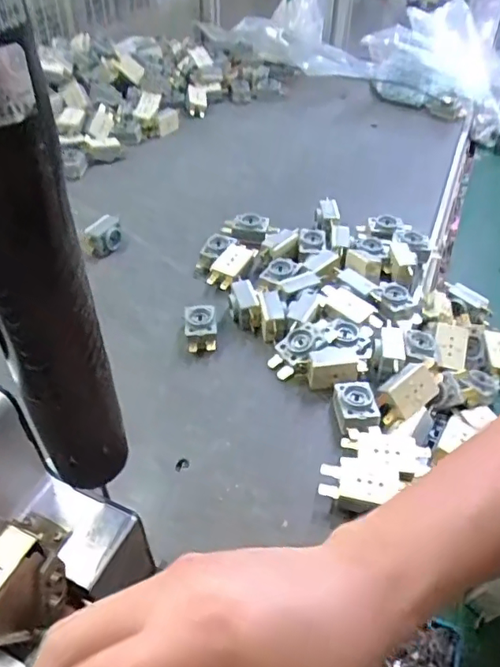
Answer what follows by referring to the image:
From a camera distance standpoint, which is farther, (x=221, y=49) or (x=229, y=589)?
(x=221, y=49)

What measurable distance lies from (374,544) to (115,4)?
2.629 metres

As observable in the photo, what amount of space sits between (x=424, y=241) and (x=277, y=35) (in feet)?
1.450

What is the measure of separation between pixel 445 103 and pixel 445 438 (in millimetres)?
591

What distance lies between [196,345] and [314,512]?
0.167 meters

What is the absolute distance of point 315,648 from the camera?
0.602 ft

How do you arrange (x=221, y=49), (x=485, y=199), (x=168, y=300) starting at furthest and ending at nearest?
(x=221, y=49), (x=485, y=199), (x=168, y=300)

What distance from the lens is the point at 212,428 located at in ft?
1.313

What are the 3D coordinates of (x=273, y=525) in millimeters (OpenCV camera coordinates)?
(15, 124, 345)

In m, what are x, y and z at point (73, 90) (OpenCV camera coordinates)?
(-0.239, -0.330, 0.727)

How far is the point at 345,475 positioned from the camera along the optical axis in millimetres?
352

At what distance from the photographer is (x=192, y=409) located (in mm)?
412

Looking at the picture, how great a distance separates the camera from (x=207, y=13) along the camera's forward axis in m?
0.988

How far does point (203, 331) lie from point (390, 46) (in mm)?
554

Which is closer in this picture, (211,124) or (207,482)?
(207,482)

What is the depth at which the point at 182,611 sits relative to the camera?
176mm

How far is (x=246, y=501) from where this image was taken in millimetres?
356

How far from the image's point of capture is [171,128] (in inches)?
28.85

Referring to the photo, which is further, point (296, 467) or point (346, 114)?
point (346, 114)

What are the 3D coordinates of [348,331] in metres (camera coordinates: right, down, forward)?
(0.081, -0.002, 0.443)

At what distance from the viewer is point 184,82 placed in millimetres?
797

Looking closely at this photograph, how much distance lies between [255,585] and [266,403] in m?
0.228

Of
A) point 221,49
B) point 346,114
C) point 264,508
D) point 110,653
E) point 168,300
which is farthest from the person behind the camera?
point 221,49
